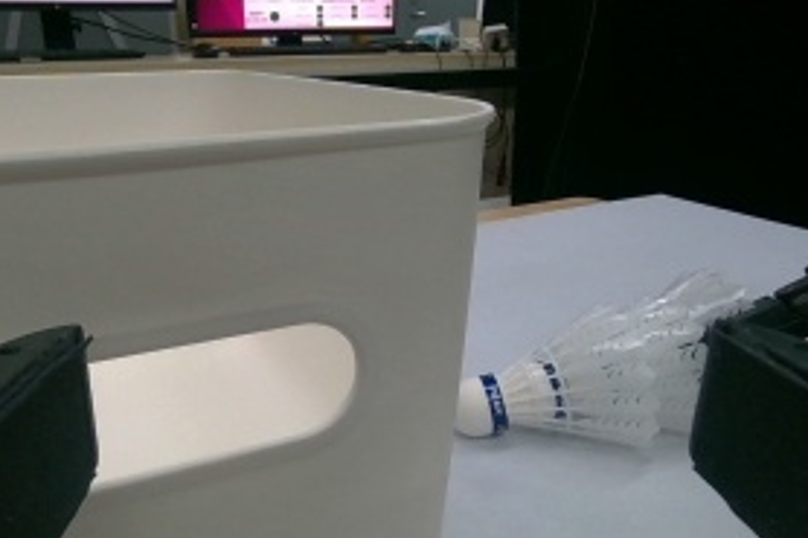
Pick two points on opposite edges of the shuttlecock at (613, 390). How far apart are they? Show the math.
Real size ≈ 5.8 cm
Edge pixels: (587, 317), (634, 445)
Size in the image = √((634 - 587)² + (445 - 317)²) = 136 px
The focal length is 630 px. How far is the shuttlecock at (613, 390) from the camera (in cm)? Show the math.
Distance = focal length × real size / size in the image = 630 × 5.8 / 136 = 26.9 cm
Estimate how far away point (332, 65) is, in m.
1.486
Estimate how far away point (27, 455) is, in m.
0.074
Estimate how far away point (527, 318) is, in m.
0.395
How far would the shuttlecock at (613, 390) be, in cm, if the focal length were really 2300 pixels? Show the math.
Distance = focal length × real size / size in the image = 2300 × 5.8 / 136 = 98.1 cm
